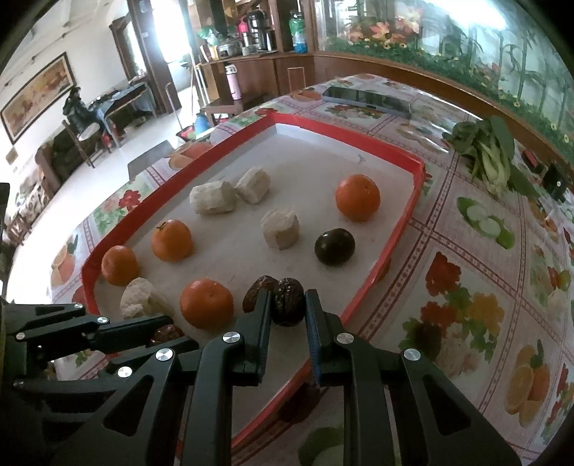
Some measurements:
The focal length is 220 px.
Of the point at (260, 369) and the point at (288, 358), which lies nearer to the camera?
the point at (260, 369)
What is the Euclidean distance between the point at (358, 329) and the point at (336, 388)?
1.6 inches
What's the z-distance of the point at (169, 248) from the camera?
5.9 inches
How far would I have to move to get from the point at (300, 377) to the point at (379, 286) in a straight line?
3.3 inches
